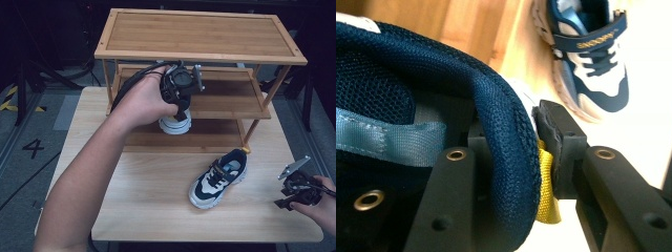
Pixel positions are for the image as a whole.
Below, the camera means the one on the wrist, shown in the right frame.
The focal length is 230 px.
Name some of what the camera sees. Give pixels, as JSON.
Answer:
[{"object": "navy mesh shoe collar", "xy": [411, 79]}]

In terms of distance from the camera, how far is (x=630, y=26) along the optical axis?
1.129ft

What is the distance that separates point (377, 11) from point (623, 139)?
351 mm

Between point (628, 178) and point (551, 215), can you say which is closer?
point (628, 178)

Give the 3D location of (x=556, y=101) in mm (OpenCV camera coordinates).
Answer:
(82, -38, 354)

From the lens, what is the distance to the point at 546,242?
35.5 cm

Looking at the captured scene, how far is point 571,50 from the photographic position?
281mm

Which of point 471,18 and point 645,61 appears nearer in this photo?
point 471,18

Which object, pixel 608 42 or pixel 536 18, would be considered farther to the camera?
pixel 536 18

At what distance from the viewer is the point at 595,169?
71mm

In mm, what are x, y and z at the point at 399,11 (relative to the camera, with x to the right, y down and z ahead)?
(-93, -103, 202)

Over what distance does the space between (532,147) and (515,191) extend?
1.7 centimetres

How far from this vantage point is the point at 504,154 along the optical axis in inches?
3.09

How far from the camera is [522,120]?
0.279 feet

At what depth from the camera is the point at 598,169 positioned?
0.232 feet

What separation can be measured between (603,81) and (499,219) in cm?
27.0

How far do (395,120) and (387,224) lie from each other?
68mm

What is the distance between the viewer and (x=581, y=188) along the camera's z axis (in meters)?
0.082
